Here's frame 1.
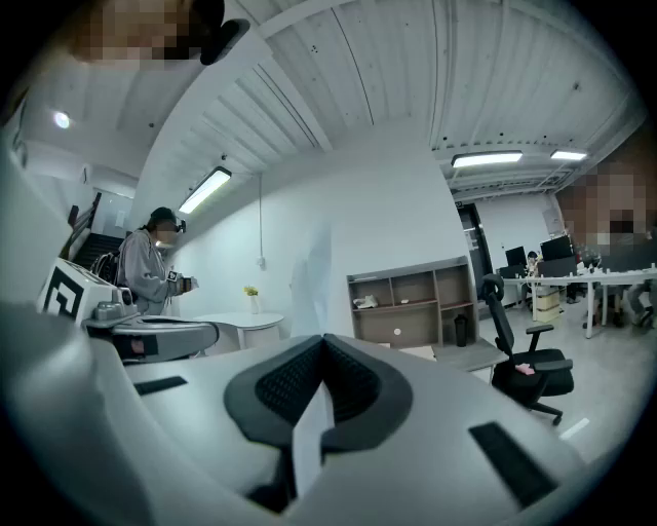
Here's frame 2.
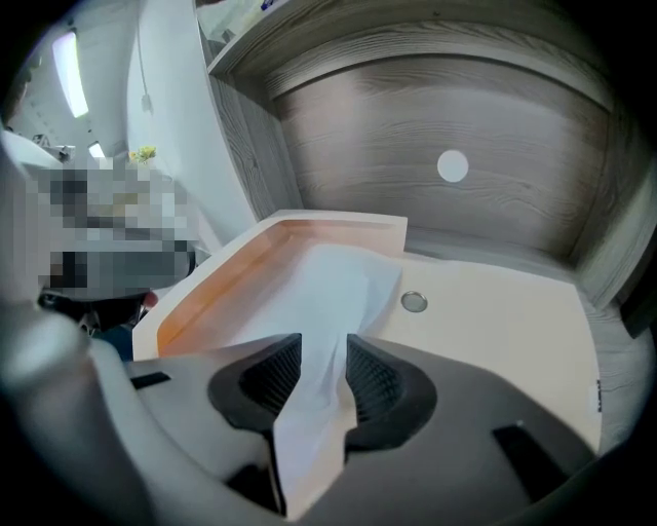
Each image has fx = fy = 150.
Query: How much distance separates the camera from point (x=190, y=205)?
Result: The camera is 0.7 m from point (x=190, y=205).
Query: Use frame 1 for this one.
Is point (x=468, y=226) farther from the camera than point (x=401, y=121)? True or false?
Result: True.
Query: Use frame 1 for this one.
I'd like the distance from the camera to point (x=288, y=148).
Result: I'd estimate 1.5 m.
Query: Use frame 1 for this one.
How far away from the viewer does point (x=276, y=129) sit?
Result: Maybe 1.2 m.
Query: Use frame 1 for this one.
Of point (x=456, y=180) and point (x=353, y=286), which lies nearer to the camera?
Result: The closer one is point (x=353, y=286).
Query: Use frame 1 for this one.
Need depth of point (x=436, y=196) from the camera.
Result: I'd say 1.0 m.
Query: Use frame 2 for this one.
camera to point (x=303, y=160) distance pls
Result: The camera is 0.3 m from point (x=303, y=160).
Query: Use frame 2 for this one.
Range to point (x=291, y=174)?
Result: 0.3 m, roughly.
